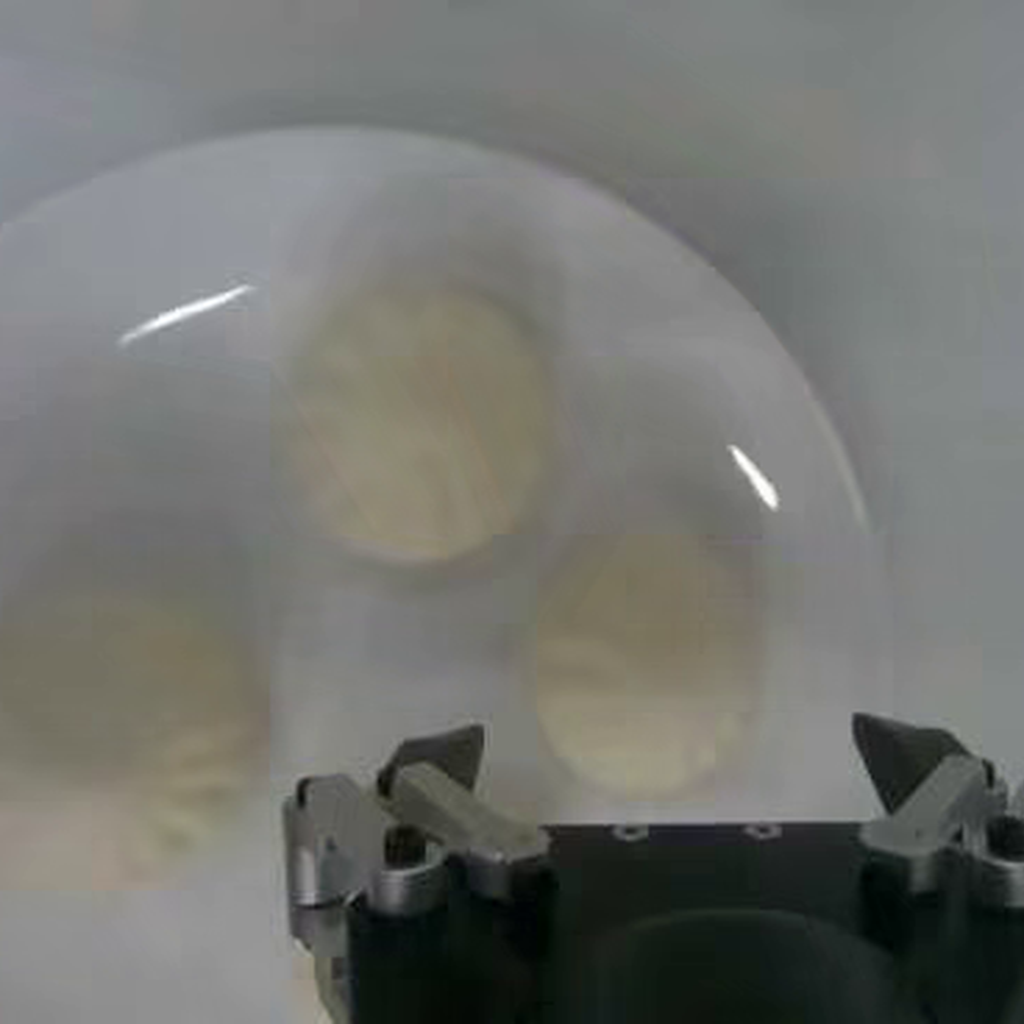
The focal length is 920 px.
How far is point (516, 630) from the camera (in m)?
0.288
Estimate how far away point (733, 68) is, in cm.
32.2
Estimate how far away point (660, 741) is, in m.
0.302
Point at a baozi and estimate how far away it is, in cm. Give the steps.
Position in the image: (641, 660)
Opposite edges: (648, 527), (648, 797)
Apparent span = 797 - 527 = 270 px
Actual span: about 8.8 cm
Distance from the camera = focal length * actual span / apparent span = 920 * 8.8 / 270 = 30.0 cm
